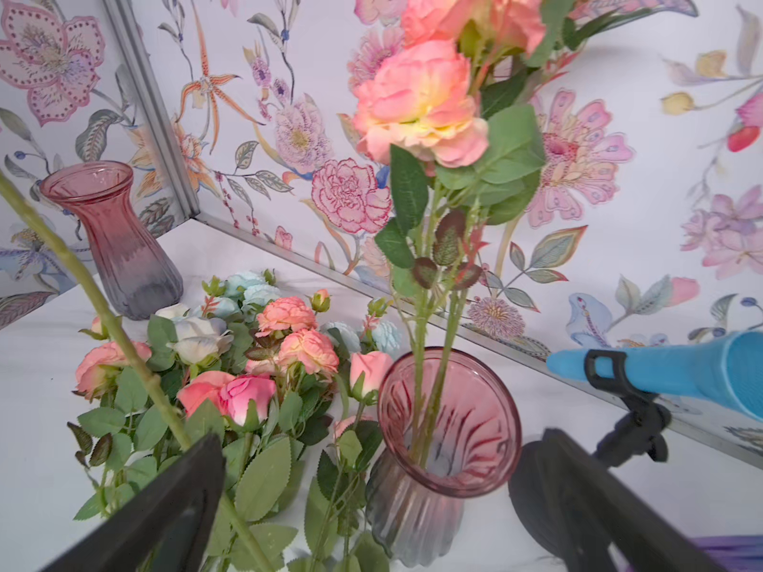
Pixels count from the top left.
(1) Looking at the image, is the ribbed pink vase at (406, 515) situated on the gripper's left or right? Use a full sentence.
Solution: From the hand's current position, the ribbed pink vase at (406, 515) is to the right.
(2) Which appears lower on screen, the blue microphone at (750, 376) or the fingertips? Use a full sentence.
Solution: In the 2D image, the fingertips appear lower than the blue microphone at (750, 376).
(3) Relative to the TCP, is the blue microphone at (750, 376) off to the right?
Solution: Yes
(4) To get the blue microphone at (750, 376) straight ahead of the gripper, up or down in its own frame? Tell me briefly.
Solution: Move down.
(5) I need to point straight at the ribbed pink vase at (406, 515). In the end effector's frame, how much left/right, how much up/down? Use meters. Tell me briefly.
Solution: Shift 0.022 meters to the right and 0.199 meters down.
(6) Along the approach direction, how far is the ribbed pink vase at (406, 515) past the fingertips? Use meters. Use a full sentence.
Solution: Counting only the direction the gripper points, the ribbed pink vase at (406, 515) is ahead of the jaw tips by 0.092 meters.
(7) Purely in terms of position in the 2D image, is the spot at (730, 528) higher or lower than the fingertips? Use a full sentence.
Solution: The spot at (730, 528) is lower in the 2D image.
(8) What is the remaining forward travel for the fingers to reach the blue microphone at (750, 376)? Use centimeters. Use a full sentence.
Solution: Only counting the approach direction, the blue microphone at (750, 376) is forward of the fingertip plane by 7.7 centimeters.
